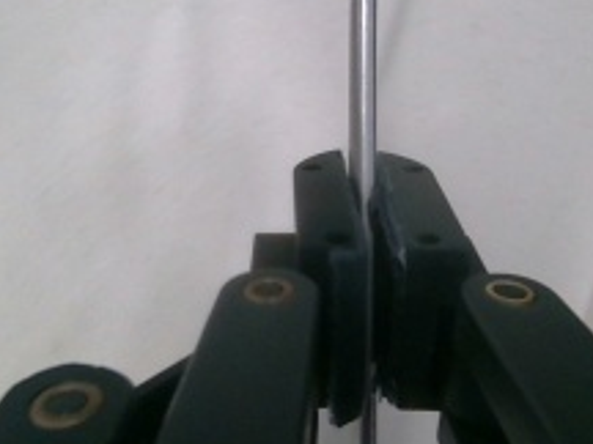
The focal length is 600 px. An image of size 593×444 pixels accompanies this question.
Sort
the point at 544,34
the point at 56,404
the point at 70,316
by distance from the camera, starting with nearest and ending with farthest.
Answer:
the point at 56,404 → the point at 70,316 → the point at 544,34

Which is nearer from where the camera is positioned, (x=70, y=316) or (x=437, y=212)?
(x=437, y=212)

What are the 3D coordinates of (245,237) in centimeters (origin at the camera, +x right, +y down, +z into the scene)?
(-1.2, 0.4, 14.6)

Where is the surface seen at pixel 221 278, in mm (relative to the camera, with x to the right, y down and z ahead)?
(-18, 14, 144)

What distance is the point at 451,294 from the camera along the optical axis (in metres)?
0.09

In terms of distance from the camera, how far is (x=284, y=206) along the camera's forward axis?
148mm

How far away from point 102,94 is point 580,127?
12.4 cm

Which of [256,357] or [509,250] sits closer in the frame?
[256,357]

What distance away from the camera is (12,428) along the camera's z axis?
6.0cm

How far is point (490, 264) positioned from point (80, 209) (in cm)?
10.2

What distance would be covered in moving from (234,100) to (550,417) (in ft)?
0.37

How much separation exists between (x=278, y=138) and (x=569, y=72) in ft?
0.27

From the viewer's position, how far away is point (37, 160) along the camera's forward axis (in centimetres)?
14.5

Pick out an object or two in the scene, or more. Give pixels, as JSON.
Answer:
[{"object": "thin handle", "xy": [363, 42]}]

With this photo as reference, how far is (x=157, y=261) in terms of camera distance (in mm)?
144

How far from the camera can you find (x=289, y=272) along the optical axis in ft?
0.28

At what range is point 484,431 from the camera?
0.257ft

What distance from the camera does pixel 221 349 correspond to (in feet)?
0.23
